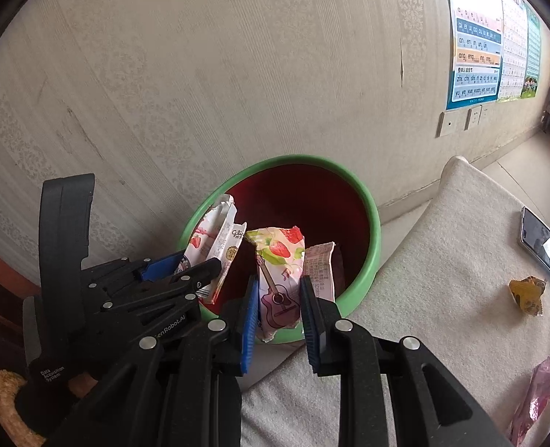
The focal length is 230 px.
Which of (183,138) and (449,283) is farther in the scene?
(183,138)

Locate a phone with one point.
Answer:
(541, 243)

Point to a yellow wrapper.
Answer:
[526, 294]

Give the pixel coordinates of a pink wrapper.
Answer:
[537,395]

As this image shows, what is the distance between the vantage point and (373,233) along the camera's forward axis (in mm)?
212

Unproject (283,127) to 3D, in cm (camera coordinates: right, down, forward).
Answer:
(1.6, -17.5, 38.7)

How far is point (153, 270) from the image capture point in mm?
177

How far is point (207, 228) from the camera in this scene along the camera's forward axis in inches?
8.08

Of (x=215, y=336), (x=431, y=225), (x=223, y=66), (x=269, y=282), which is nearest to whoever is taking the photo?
(x=215, y=336)

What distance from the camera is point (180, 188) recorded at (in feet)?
1.359

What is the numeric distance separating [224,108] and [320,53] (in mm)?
187

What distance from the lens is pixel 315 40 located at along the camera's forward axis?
0.270 m

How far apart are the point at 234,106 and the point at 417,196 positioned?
694 mm

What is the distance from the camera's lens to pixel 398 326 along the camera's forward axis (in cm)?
18.0

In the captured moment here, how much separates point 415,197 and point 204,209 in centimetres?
71.7

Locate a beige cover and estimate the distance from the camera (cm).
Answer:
(442, 274), 19.1 cm

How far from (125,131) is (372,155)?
0.530m

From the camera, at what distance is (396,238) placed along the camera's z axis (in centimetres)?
69.7

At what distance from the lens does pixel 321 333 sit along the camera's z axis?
0.234 ft

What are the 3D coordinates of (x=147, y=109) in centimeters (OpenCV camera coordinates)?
(-20.0, -18.0, 28.0)

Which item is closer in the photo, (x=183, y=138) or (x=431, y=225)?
(x=431, y=225)
